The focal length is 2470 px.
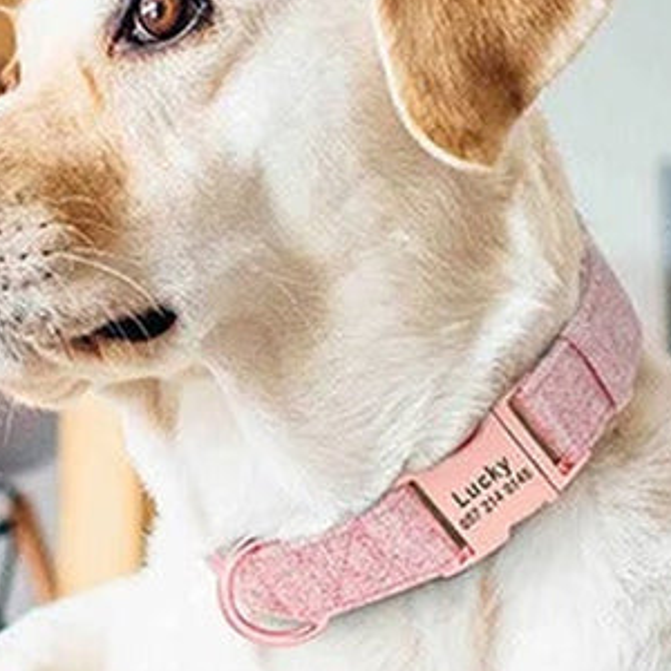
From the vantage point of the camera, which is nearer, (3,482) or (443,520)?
(443,520)

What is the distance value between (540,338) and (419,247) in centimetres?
7

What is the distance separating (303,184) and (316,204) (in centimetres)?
1

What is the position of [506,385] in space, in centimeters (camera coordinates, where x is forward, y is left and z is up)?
(106, -7, -2)

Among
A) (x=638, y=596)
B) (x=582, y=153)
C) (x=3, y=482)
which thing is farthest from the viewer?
(x=582, y=153)

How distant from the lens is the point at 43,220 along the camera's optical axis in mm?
1033

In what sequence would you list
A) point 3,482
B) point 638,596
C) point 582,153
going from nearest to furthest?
point 638,596 < point 3,482 < point 582,153

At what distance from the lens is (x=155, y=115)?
109cm

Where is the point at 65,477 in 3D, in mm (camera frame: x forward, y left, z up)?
(2073, 227, -120)

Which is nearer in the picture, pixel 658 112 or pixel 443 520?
pixel 443 520

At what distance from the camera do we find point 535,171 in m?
1.10

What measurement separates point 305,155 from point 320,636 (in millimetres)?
210

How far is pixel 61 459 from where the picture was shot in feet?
6.97

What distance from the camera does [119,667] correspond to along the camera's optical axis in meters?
1.38

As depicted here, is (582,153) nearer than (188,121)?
No

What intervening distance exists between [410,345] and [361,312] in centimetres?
3

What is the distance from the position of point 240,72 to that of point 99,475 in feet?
3.16

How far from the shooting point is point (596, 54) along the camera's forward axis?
4960mm

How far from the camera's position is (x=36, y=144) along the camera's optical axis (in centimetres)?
107

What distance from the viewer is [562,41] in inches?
41.6

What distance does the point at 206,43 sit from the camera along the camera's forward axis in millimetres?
1122

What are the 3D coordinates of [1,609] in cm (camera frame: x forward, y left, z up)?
(302, 41, -34)

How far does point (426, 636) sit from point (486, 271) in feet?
0.54
